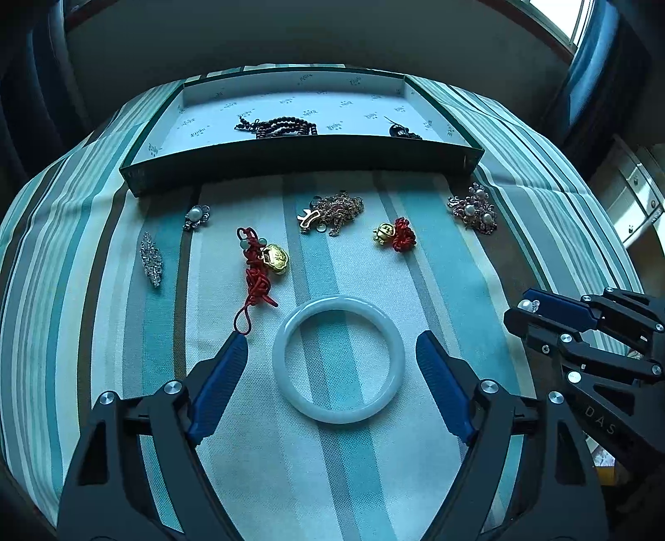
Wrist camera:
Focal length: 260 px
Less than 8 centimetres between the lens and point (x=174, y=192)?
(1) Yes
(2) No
(2) No
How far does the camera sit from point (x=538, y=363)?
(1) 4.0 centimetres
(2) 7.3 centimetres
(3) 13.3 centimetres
(3) 13.3 centimetres
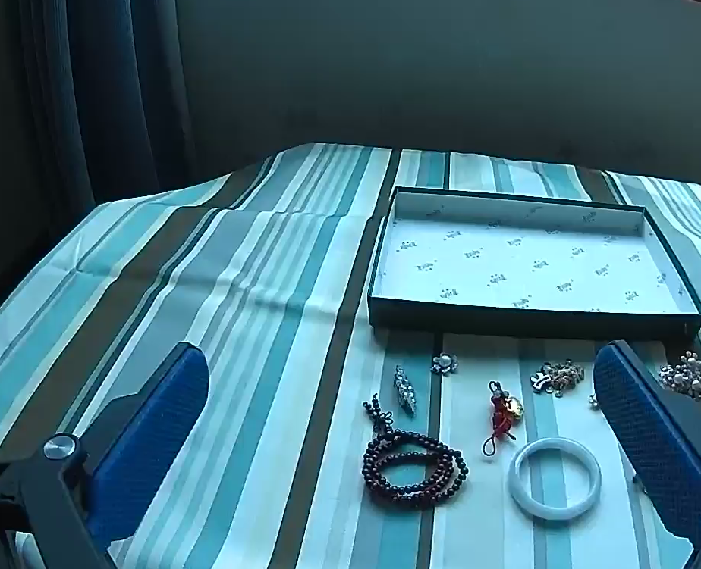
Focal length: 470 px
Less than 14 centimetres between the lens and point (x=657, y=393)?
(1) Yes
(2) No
(1) Yes
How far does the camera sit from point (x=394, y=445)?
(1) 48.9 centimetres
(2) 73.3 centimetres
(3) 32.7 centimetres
(3) 32.7 centimetres
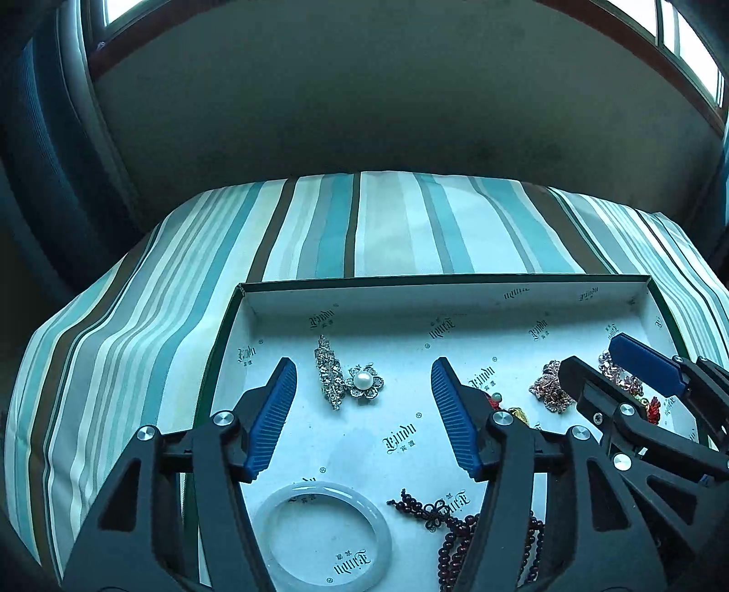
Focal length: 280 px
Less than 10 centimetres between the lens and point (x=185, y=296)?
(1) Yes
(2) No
(2) No
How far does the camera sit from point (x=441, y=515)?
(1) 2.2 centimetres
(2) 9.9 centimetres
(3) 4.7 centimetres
(2) 9.9 centimetres
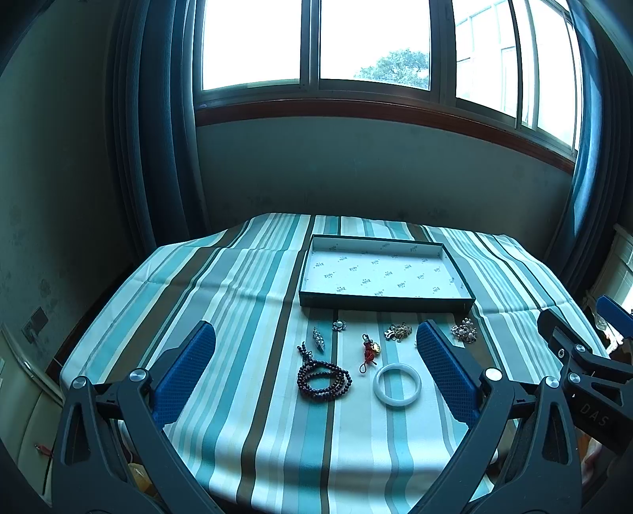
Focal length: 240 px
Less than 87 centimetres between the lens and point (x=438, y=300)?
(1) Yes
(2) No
(1) Yes
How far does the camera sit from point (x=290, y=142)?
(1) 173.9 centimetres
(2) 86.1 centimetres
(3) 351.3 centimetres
(2) 86.1 centimetres
